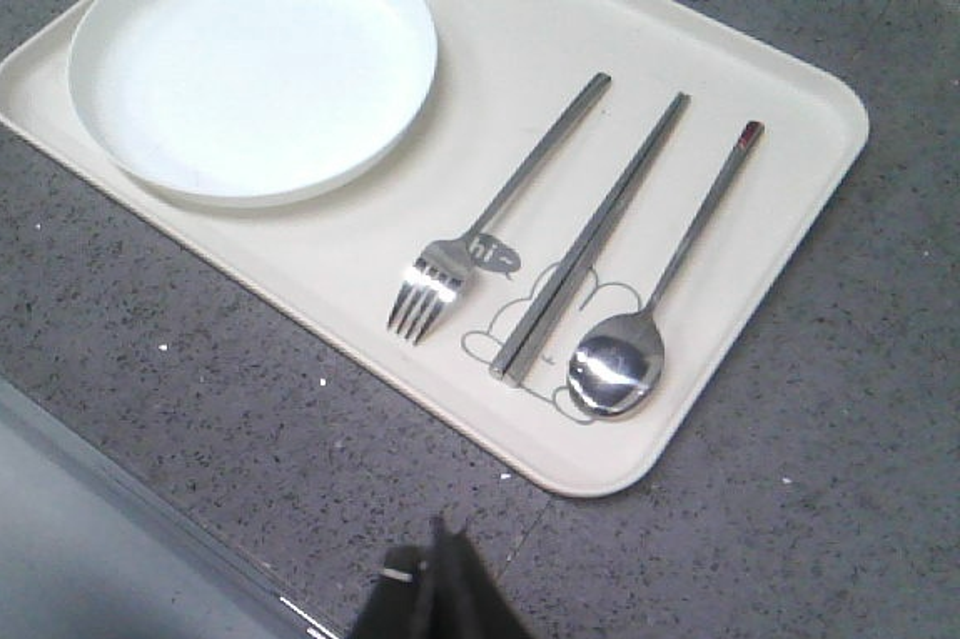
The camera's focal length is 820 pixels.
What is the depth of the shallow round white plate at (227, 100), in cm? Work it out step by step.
Actual size ≈ 17.3 cm
Edge pixels: (74, 102), (423, 102)
Apparent size = 423 - 74 = 349 px
Distance = focal length · actual size / apparent size = 820 · 17.3 / 349 = 40.6 cm
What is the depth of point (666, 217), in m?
0.391
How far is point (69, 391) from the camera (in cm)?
35.5
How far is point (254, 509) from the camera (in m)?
0.331
